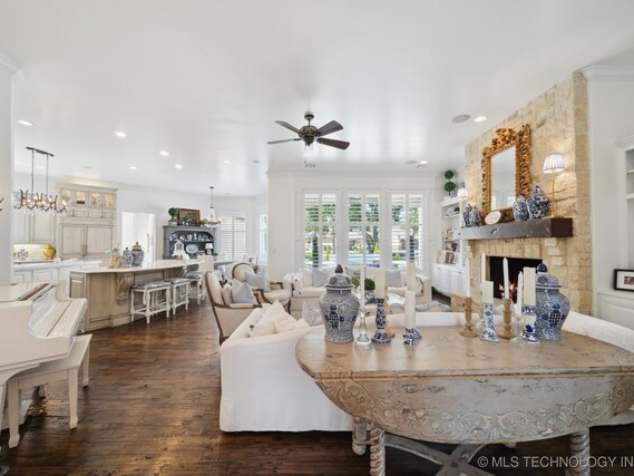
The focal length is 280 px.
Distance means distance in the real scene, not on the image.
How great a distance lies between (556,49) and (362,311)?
2.88 m

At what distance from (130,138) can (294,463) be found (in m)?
4.86

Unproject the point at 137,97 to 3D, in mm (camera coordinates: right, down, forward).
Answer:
(-1998, -1570, 3180)

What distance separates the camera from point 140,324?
4592 mm

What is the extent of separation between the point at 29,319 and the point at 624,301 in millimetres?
4519

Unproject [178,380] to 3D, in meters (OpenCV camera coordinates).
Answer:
(-1.31, 1.35, 2.69)

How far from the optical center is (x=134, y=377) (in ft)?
9.06

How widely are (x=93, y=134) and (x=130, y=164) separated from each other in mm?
1675

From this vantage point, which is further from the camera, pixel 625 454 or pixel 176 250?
pixel 176 250

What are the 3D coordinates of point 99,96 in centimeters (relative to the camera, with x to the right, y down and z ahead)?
(-240, -157, 316)

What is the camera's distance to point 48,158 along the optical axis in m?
5.40

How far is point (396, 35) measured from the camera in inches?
86.1

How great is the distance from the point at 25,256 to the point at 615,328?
912 cm

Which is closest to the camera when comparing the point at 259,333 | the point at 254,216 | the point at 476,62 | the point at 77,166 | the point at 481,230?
the point at 259,333

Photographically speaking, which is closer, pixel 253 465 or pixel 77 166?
pixel 253 465

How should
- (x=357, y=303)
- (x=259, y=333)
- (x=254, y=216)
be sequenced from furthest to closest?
(x=254, y=216), (x=259, y=333), (x=357, y=303)

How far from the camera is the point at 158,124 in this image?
3.88m

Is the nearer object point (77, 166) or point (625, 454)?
point (625, 454)

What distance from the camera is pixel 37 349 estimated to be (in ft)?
5.41

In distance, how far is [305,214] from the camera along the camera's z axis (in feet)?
21.2

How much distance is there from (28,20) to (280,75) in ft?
6.13

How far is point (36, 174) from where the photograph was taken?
255 inches

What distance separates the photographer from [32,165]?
5440 millimetres
